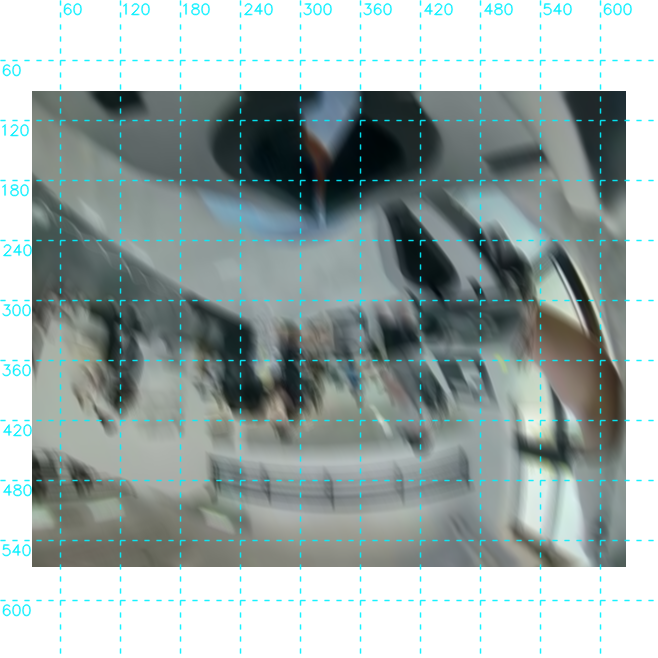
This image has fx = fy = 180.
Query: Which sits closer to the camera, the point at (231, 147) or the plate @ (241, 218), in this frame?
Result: the point at (231, 147)
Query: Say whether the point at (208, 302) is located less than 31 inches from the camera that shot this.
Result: yes
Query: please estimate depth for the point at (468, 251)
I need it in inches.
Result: 3.7 inches
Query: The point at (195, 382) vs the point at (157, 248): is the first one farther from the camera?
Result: yes
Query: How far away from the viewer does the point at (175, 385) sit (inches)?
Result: 115.1 inches
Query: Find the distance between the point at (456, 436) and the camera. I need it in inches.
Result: 117.3 inches
